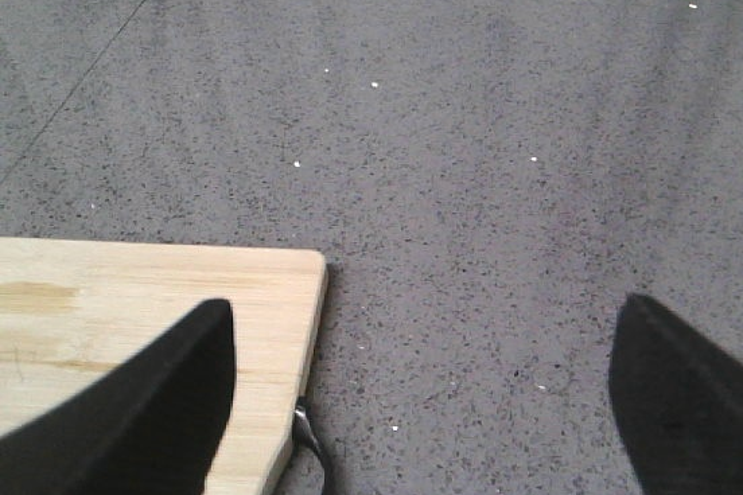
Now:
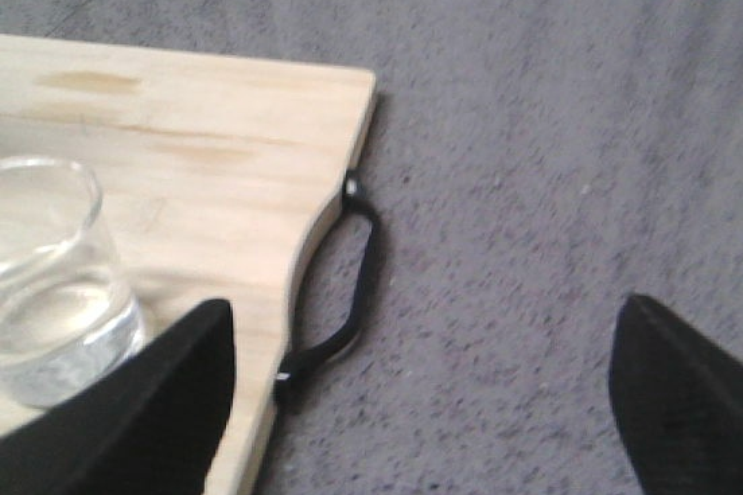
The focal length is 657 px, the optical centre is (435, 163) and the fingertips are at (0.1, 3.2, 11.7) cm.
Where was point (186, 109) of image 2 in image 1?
[127, 329]
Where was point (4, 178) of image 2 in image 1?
out of view
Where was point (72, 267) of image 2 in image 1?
out of view
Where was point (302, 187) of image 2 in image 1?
[249, 437]
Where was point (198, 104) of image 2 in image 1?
[140, 320]
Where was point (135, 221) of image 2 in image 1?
out of view
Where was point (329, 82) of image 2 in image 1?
[275, 273]
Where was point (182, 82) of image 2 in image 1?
[121, 289]
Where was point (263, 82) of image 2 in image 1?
[207, 280]
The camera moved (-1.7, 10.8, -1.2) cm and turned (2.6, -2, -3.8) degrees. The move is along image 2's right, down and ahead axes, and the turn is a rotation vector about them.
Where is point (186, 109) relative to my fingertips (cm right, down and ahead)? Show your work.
In image 1: (127, 329)
Lens distortion: small
With the camera's turn undone = (127, 329) rotated by (-2.6, 2, 3.8) degrees = (140, 338)
Disparity in y = 338 - 109 = 229 px
Pixels from centre = 338 - 163 = 175 px
Depth = (focal length × move down - pixels from centre × move ahead) / disparity = (657 × 10.8 - 175 × (-1.2)) / 229 = (7095.6 - (-210)) / 229 = 7305.6 / 229 = 31.9 cm
Right of the camera = (x - centre x) × depth / focal length = (186 - 435) × 31.9 / 657 = -12.1 cm
Down from the camera = (y - centre y) × depth / focal length = (109 - 163) × 31.9 / 657 = -2.6 cm
From the fingertips = (right, down, depth) - fingertips = (-12.1, -2.6, 31.9) - (0.1, 3.2, 11.7) = (-12.2, -5.8, 20.2) cm
Is that point where the fingertips would close? no
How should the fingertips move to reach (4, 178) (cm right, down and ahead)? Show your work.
In image 1: out of view, so can't triangulate
Depth by eye ≈ 18.9 cm
Right of the camera ≈ -12.2 cm
Down from the camera ≈ 0.4 cm
From the fingertips = (right, down, depth) - fingertips = (-12.2, 0.4, 18.9) - (0.1, 3.2, 11.7) = (-12.3, -2.8, 7.2) cm
Is that point where the fingertips would close? no
